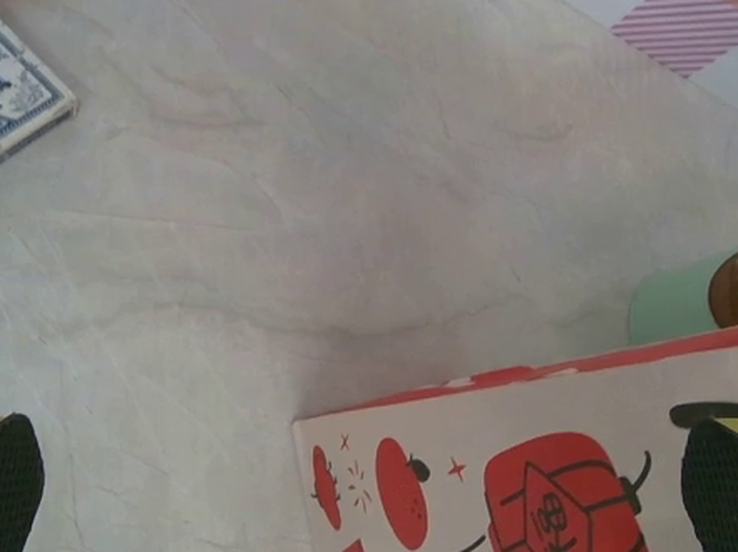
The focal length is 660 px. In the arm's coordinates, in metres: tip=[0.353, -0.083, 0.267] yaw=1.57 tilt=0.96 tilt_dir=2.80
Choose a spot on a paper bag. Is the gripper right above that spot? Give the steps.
Paper bag: pixel (551, 489)
Going straight down, the gripper lands at: (128, 491)
Error right in the picture ≈ 0.076 m
Error up in the picture ≈ -0.004 m
Picture right, in the arm's axes = (cos(yaw), sin(yaw)) = (cos(1.57), sin(1.57)) = (0.001, 1.000)
Picture up, in the arm's axes = (-sin(yaw), cos(yaw)) = (-1.000, 0.001)
Move = error right · picture right + error up · picture up = 0.076 · (0.001, 1.000) + (-0.004) · (-1.000, 0.001) = (0.004, 0.076) m
New position = tip + move = (0.353, -0.083) + (0.004, 0.076) = (0.357, -0.007) m
Length of the move = √(0.004² + 0.076²) = 0.076 m
Lined up (within 0.02 m)? 0.076 ≥ 0.02, so no
